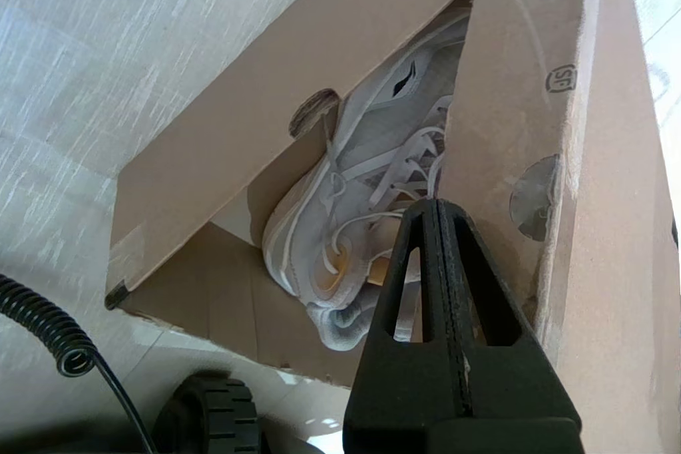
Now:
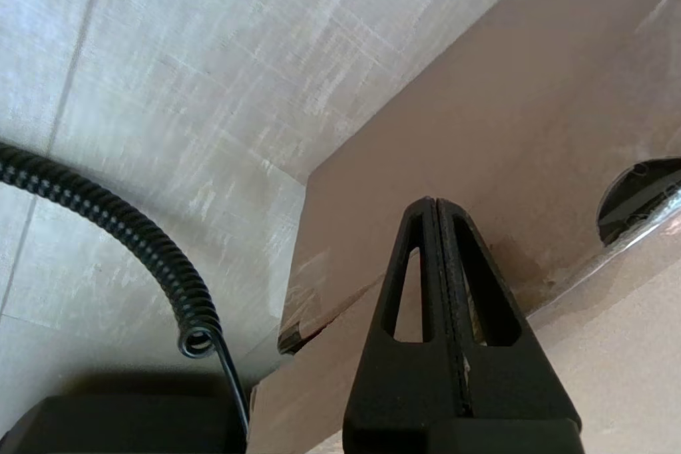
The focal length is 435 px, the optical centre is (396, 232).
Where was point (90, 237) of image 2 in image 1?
out of view
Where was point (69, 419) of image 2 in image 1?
out of view
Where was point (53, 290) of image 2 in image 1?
out of view
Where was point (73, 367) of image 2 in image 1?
out of view
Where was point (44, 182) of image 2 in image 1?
out of view
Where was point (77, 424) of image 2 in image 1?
out of view
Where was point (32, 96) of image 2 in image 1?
out of view
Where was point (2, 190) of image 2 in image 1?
out of view
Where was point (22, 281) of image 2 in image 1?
out of view
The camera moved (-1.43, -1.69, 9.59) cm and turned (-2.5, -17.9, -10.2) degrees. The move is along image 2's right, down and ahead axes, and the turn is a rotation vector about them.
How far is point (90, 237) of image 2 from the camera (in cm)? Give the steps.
In image 1: out of view, so can't triangulate
Depth: about 31.5 cm
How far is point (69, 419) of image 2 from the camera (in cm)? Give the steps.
In image 1: out of view, so can't triangulate
Depth: about 37.6 cm
